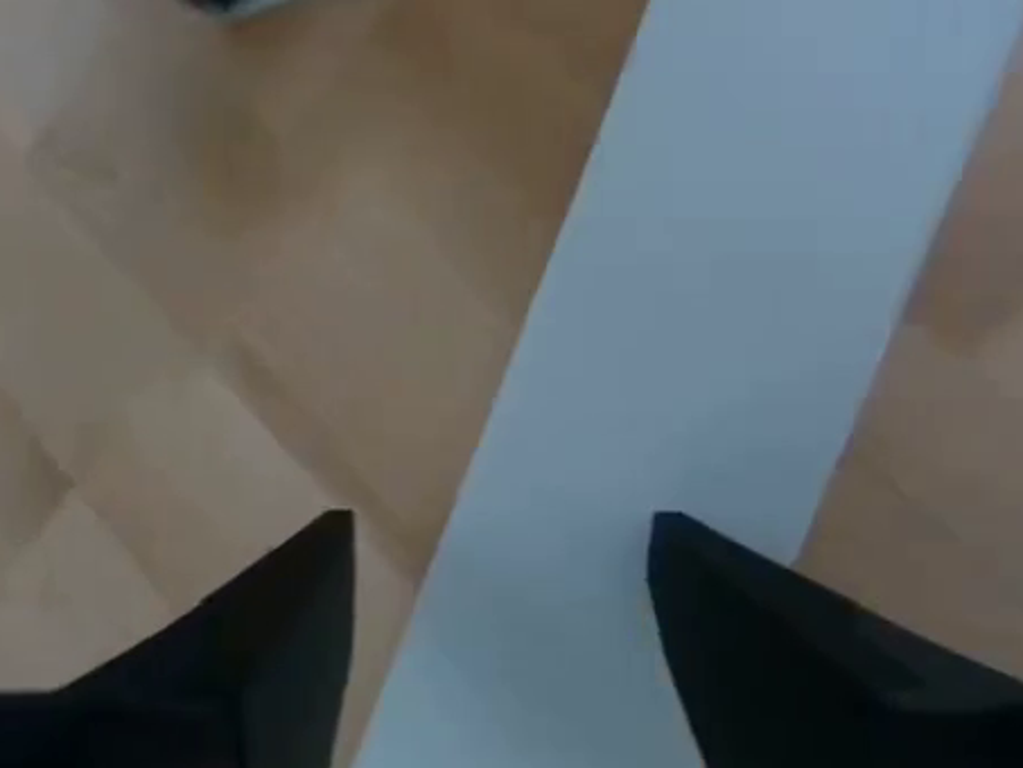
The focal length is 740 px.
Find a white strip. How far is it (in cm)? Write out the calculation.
Pixel: (798, 109)
Edge pixels: (522, 337), (832, 467)
Apparent size = √((832 - 522)² + (467 - 337)²) = 336 px
Real size ≈ 5.3 cm
Distance from the camera = focal length × real size / apparent size = 740 × 5.3 / 336 = 11.7 cm
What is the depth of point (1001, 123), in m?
0.114
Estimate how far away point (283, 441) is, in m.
0.157
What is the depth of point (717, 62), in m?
0.121
